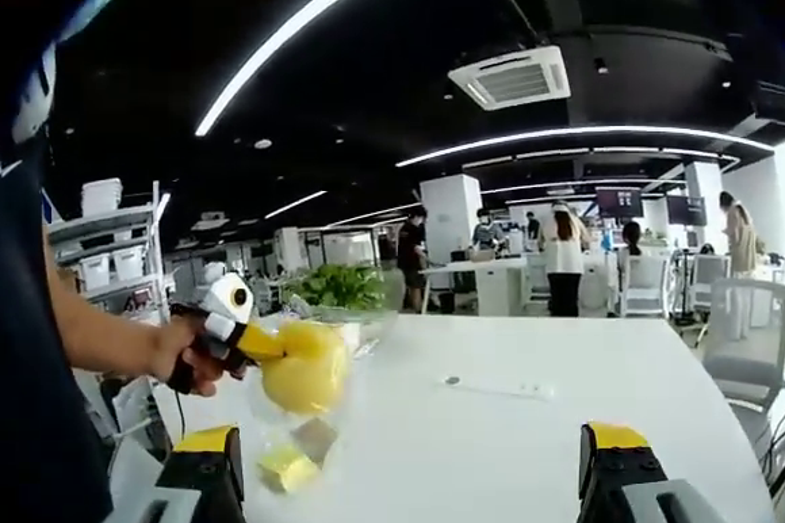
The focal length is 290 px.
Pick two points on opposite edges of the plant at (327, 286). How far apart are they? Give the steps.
Real span: about 32.0 cm
Edge pixels: (290, 284), (383, 289)
Span in the image = sqrt((383 - 290)^2 + (289 - 284)^2) = 93 px
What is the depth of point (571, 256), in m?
2.274
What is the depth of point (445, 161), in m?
4.728
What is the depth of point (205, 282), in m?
0.293
